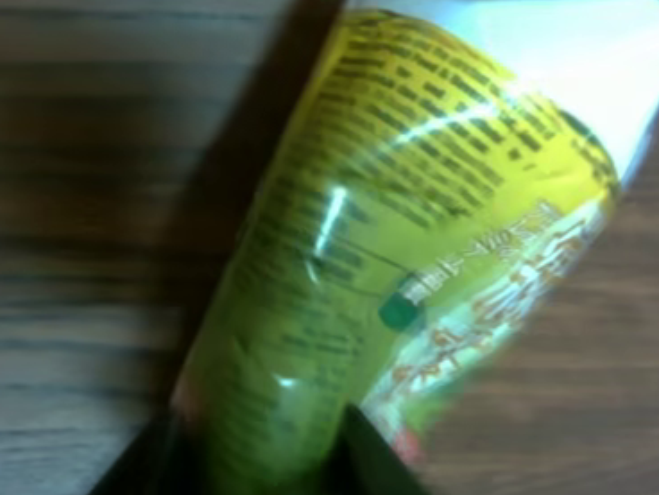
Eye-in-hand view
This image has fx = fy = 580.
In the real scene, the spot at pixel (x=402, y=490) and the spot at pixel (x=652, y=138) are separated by 5 inches, point to point.
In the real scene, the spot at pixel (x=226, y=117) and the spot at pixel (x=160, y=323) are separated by 2 inches, point to point.
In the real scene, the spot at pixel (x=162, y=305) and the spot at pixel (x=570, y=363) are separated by 4 inches, point to point.
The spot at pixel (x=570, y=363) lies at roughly 6 inches from the camera.
